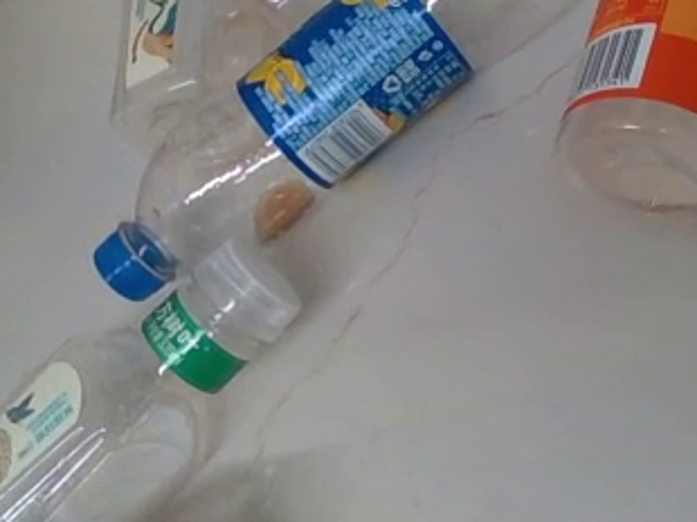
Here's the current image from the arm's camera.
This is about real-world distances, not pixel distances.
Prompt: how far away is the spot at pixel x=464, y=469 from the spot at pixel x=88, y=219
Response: About 26.4 cm.

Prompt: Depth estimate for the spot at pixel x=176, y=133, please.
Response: About 36.6 cm.

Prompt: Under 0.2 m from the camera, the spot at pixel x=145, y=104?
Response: No.

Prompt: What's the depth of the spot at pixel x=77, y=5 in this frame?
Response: About 57.6 cm.

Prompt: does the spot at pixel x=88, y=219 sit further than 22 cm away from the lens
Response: Yes.

